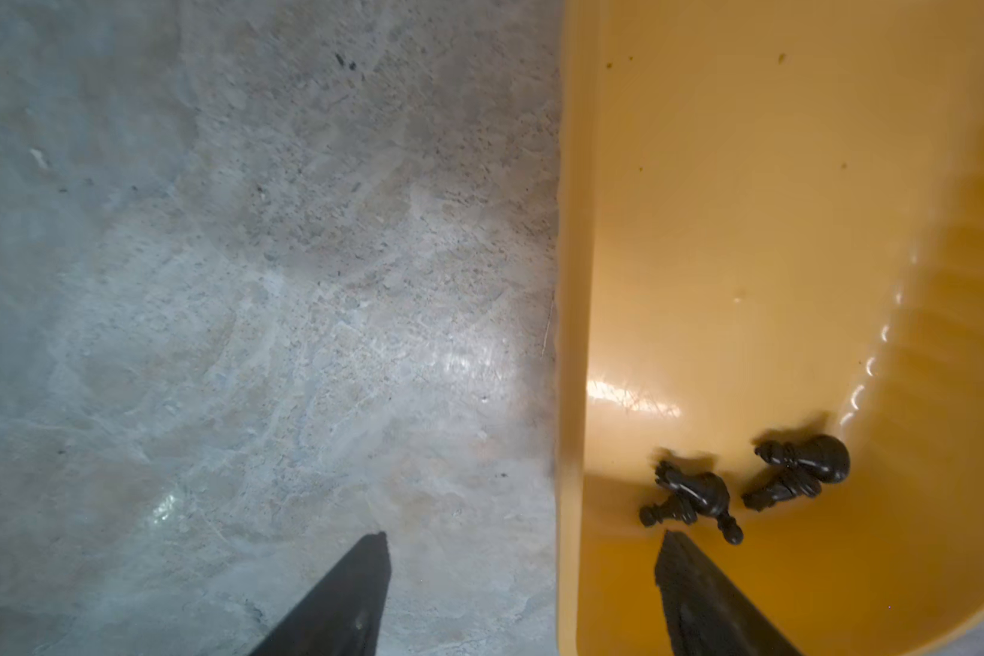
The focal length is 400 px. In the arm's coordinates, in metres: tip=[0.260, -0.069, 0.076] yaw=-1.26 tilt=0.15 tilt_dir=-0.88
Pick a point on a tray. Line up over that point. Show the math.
Tray: at (778, 189)
Where the gripper would land: (496, 388)
Gap right in the picture ≈ 0.097 m
Gap up in the picture ≈ 0.070 m
Picture right, in the arm's axes = (cos(yaw), sin(yaw)) = (cos(-1.26), sin(-1.26)) = (0.306, -0.952)
Picture up, in the arm's axes = (-sin(yaw), cos(yaw)) = (0.952, 0.306)
Move = gap right × picture right + gap up × picture up = 0.097 × (0.306, -0.952) + 0.070 × (0.952, 0.306) = (0.096, -0.071) m
Goal = tip + move = (0.260, -0.069) + (0.096, -0.071) = (0.356, -0.140) m
Distance to move = √(0.096² + (-0.071)²) = 0.119 m
Already lined up (within 0.02 m)? 0.119 ≥ 0.02, so no
